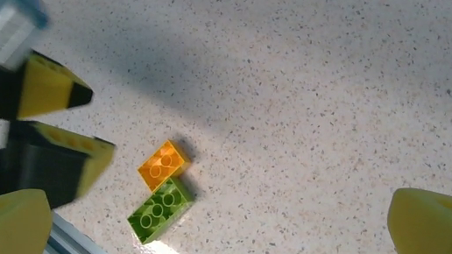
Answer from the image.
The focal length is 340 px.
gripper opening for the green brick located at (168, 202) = 3.4 centimetres
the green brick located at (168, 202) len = 6.7 centimetres
